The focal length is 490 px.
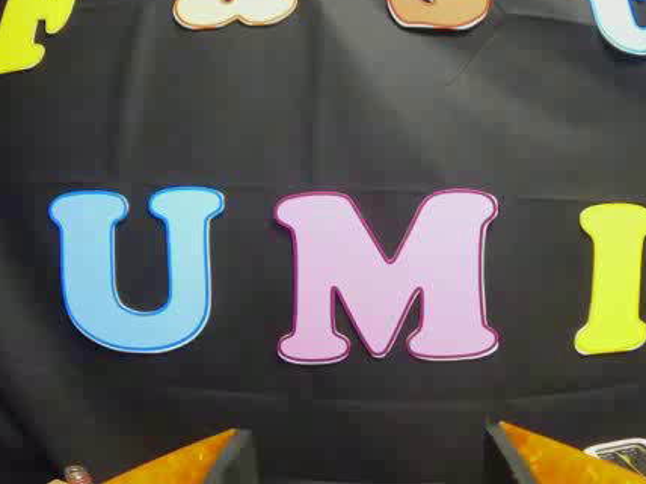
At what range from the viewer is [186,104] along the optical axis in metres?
0.852

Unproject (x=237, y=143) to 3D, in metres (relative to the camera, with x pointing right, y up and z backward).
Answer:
(-0.151, 0.194, -0.839)

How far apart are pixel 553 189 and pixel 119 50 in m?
0.891

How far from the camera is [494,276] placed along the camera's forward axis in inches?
31.03

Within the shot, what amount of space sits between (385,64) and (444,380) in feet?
2.118

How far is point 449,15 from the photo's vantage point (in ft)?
2.769

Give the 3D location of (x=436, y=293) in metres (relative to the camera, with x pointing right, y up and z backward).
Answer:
(0.185, -0.097, -0.789)

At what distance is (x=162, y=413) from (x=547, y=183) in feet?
2.719

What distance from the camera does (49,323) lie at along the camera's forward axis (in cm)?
83.4

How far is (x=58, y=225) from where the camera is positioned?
2.785 ft

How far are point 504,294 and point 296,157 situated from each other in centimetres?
44.2

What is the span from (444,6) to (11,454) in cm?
139.4

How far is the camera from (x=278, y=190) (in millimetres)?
827

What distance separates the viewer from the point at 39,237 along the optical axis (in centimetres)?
85.0

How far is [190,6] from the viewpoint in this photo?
0.873 metres

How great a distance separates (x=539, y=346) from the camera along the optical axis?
0.770 meters

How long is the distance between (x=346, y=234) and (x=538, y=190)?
0.346 m

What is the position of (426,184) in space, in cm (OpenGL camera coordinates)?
(17.2, 11.0, -81.2)
